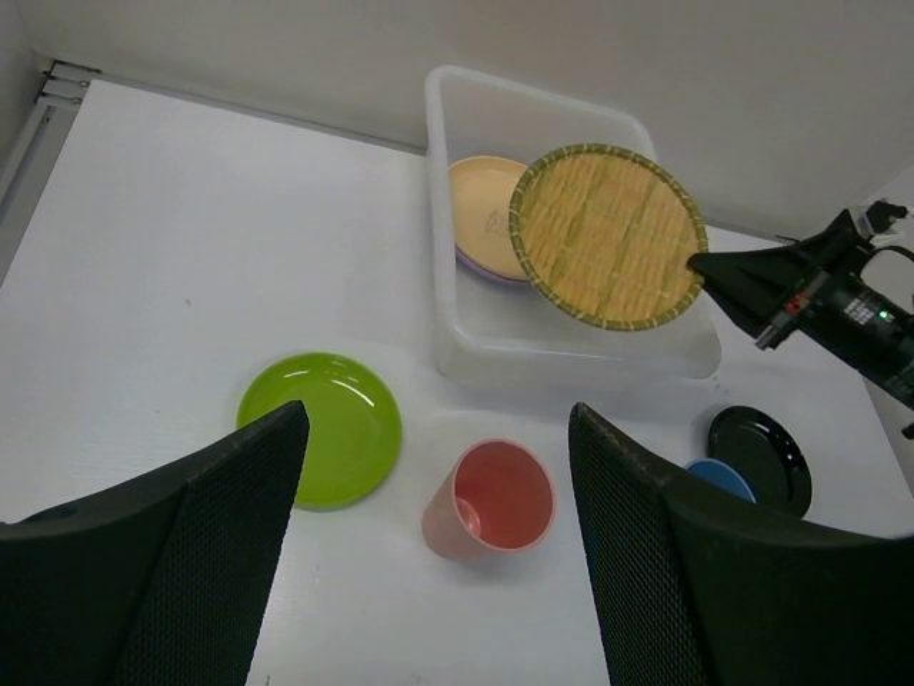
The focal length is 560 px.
How far does the hand have to reach forward to get level with the coral-red cup located at x=493, y=506 (inches)?
The coral-red cup located at x=493, y=506 is 5 inches ahead.
Could you work out how far sideways the hand has to go to line up with the plate located at x=353, y=415 (inches)?
From here, 4 inches to the left.
How far forward along the gripper's axis does the plate located at x=353, y=415 sit relative to the gripper's fingertips (inches)?
8 inches ahead.
